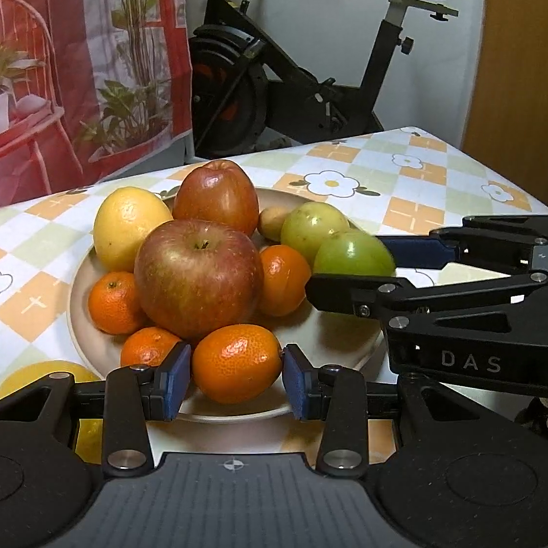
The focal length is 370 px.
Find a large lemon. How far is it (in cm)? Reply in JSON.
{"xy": [129, 213], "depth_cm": 22.0}
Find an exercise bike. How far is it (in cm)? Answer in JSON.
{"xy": [235, 98], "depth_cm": 118.6}
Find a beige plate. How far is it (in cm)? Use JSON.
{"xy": [338, 339], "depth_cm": 20.0}
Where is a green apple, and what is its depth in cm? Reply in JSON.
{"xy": [357, 253], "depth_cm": 17.4}
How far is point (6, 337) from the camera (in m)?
0.215
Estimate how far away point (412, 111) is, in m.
1.150
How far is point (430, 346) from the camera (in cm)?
10.2
